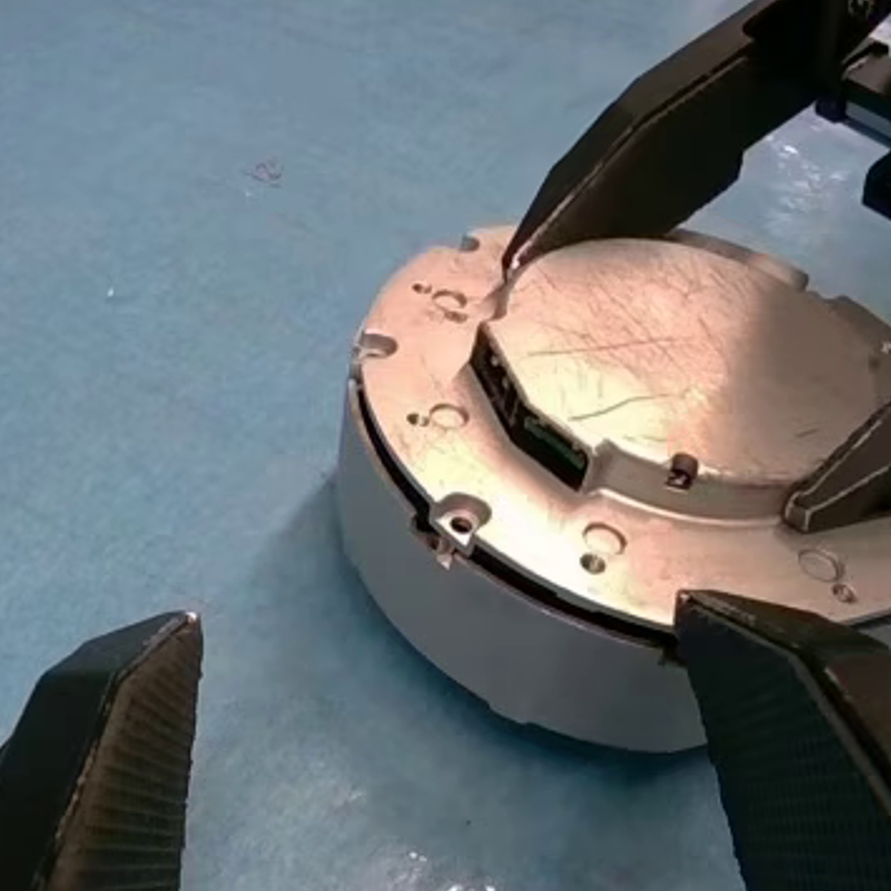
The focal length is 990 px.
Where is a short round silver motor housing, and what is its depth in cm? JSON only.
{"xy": [583, 432], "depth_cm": 12.8}
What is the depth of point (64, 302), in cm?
19.4
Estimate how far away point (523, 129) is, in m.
0.27
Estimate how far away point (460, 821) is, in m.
0.13
